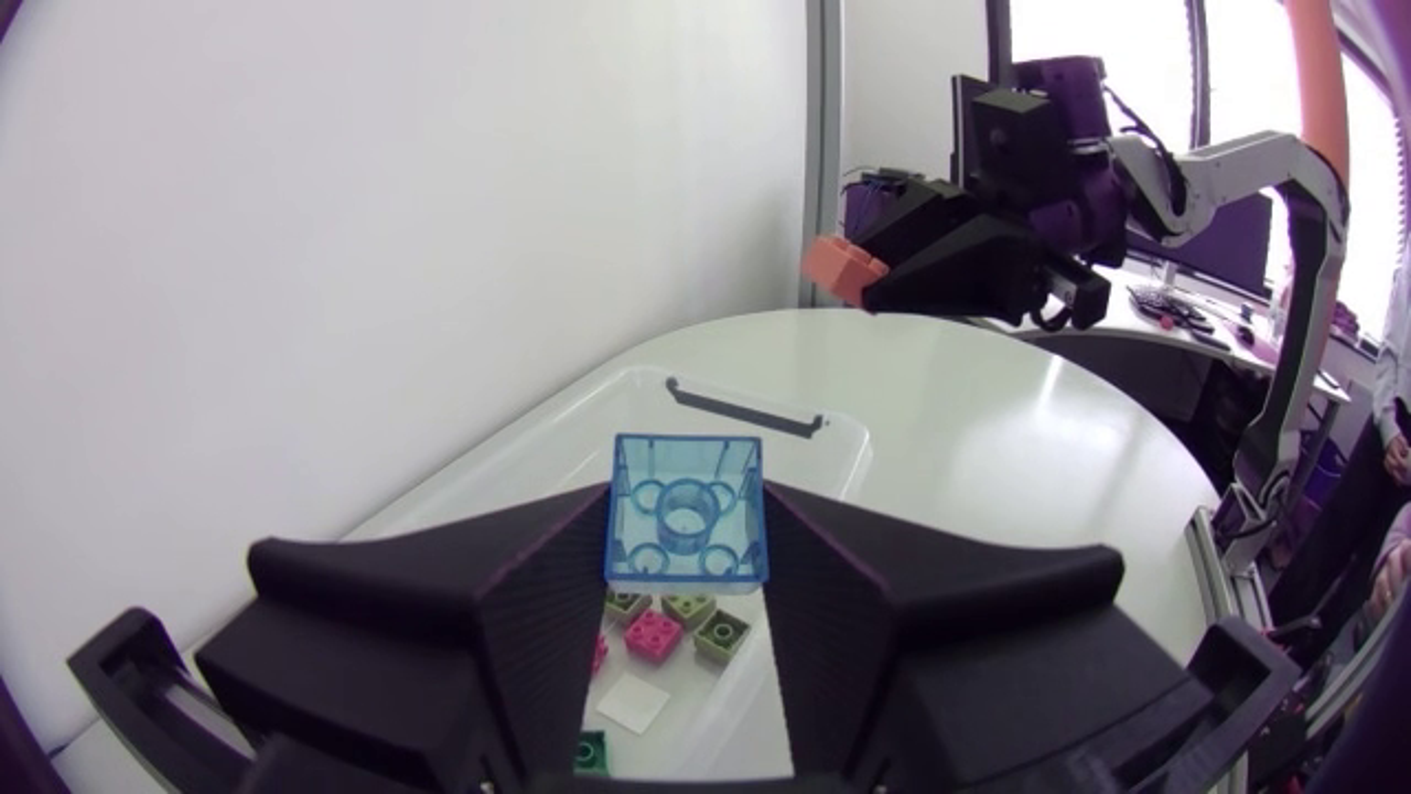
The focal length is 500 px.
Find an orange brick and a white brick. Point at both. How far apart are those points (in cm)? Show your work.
Orange brick: at (836, 267), depth ≈ 21.0 cm
White brick: at (631, 700), depth ≈ 29.6 cm
Gap in the image plane ≈ 30.2 cm
Depth gap = 29.6 − 21.0 = 8.6 cm
Total distance = √(gap in the image plane² + depth gap²) = √(30.2² + 8.6²) = 31.4 cm
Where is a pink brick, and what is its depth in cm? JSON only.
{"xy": [655, 636], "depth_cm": 32.5}
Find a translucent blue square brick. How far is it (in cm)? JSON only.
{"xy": [686, 514], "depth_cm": 9.3}
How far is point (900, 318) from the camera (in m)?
0.931
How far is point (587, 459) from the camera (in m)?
0.342
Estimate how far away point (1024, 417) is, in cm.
59.0
